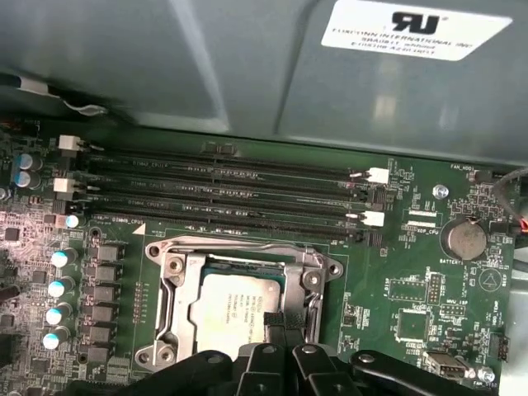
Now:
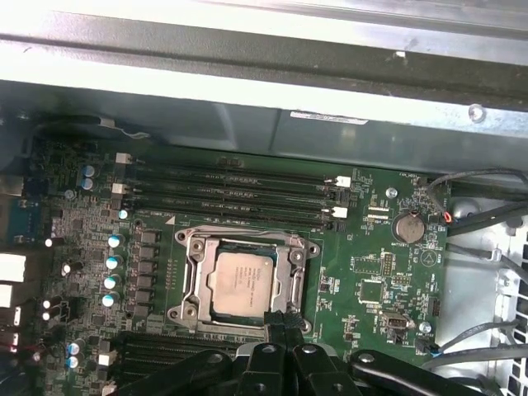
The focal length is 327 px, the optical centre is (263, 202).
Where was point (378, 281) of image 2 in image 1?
[422, 312]
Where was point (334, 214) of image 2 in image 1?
[366, 220]
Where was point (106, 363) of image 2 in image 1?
out of view
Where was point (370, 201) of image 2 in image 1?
[410, 203]
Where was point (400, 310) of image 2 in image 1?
[452, 351]
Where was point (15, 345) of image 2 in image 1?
out of view
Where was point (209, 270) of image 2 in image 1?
[191, 298]
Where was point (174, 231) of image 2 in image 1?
[144, 244]
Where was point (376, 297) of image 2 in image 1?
[419, 333]
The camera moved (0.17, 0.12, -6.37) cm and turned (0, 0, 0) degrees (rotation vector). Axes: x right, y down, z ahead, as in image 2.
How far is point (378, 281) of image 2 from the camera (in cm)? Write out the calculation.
In image 1: (422, 312)
Lens distortion: small
Without the rotation = (422, 312) rotated by (0, 0, 0) degrees = (422, 312)
Shift in x = 422 - 378 = 44 px
Pixels from centre = 422 - 263 = 159 px
Depth = (focal length * move right - pixels from centre * move ahead) / shift = (327 * 0.17 - 159 * (-6.37)) / 44 = (55.59 - (-1012.83)) / 44 = 1068.42 / 44 = 24.3 cm
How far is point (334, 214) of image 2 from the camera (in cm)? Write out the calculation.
In image 1: (366, 220)
Lens distortion: small
Without the rotation = (366, 220) rotated by (0, 0, 0) degrees = (366, 220)
Shift in x = 366 - 334 = 32 px
Pixels from centre = 366 - 263 = 103 px
Depth = (focal length * move right - pixels from centre * move ahead) / shift = (327 * 0.17 - 103 * (-6.37)) / 32 = (55.59 - (-656.11)) / 32 = 711.7 / 32 = 22.2 cm
